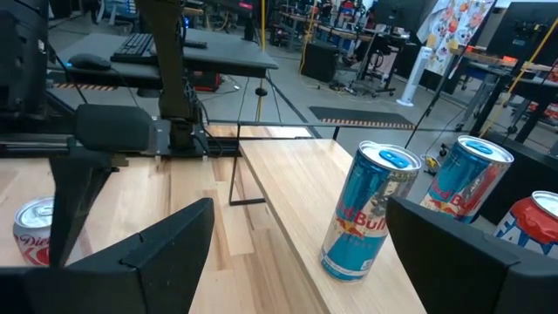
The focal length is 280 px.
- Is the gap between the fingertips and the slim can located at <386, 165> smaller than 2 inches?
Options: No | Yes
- No
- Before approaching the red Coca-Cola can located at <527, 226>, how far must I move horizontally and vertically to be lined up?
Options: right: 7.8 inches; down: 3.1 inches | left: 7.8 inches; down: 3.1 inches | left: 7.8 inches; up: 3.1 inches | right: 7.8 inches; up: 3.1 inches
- right: 7.8 inches; down: 3.1 inches
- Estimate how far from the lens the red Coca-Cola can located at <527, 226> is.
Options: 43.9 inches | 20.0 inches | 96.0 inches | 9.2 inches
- 9.2 inches
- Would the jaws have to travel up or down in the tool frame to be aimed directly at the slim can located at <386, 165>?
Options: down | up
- down
